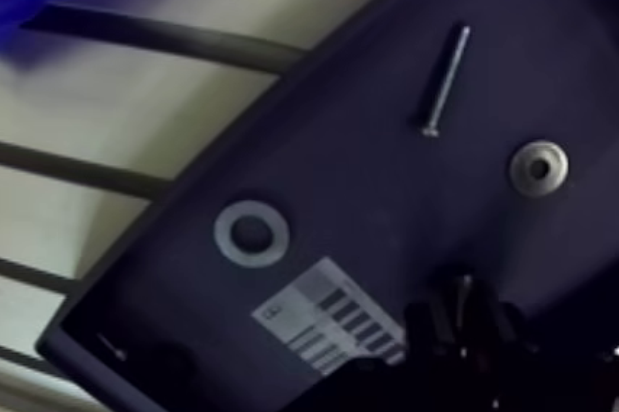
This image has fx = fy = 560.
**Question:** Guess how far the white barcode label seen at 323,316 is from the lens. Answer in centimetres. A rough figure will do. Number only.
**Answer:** 19

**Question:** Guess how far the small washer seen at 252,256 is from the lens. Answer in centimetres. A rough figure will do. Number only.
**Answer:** 17

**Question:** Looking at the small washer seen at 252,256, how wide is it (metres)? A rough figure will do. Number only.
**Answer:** 0.02

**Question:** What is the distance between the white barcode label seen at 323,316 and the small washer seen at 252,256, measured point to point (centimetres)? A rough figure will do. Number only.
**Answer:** 3

